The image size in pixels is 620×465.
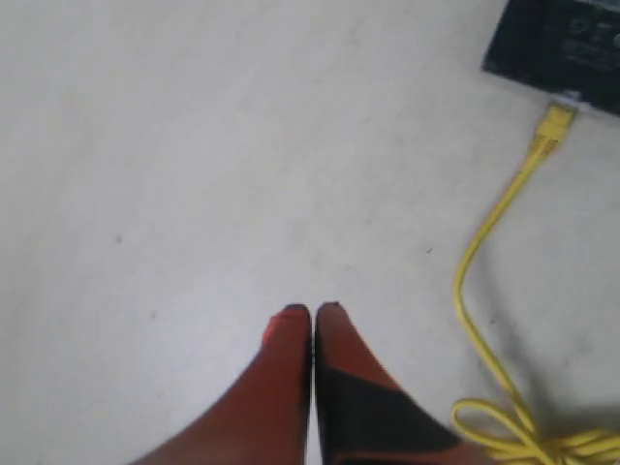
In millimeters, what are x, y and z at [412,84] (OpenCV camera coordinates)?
(56, -68, 257)

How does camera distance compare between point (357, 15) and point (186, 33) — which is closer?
point (357, 15)

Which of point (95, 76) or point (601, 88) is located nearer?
point (601, 88)

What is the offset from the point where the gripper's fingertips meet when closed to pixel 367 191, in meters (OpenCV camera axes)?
(0.032, -0.043, 0.149)

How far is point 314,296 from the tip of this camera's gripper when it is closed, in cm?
16.4

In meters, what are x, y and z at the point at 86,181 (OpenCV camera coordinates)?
(-0.149, -0.020, 0.322)

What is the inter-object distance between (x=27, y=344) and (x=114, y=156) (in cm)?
15.6

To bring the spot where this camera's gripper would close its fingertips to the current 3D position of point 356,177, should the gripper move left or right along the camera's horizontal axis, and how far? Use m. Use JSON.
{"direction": "right", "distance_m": 0.026}

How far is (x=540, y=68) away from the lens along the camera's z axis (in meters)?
0.21

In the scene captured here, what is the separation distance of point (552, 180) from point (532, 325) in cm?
7.6

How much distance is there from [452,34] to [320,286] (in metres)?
0.15

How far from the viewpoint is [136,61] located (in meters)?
0.30

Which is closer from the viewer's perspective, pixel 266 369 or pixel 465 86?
pixel 266 369

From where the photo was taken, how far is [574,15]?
207 mm

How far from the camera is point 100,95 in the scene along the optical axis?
31.4 cm

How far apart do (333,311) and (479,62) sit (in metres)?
0.19

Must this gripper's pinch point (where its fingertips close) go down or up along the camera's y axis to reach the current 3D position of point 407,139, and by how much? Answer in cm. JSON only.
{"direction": "up", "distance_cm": 7.0}

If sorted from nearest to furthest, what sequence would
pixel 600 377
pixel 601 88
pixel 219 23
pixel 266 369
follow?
pixel 266 369 → pixel 601 88 → pixel 600 377 → pixel 219 23

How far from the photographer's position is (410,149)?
26.0cm

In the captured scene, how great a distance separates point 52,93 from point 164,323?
17.1 cm

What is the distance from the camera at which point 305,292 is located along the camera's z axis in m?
0.28

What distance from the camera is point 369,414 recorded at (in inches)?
2.82

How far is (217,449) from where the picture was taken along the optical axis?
0.06 metres

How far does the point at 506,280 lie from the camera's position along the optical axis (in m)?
0.25

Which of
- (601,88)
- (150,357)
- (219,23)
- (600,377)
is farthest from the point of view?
(150,357)

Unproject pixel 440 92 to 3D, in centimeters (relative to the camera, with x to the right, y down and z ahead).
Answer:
(6.9, -6.2, 25.3)

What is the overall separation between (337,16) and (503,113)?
0.10m
